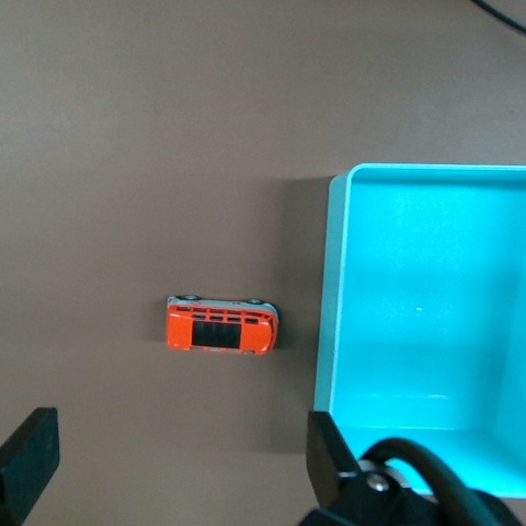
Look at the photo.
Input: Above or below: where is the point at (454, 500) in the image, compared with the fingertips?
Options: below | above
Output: below
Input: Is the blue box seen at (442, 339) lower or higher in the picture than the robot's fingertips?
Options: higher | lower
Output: higher
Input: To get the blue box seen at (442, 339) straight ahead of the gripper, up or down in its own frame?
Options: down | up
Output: down
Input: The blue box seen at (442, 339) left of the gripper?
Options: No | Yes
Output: No
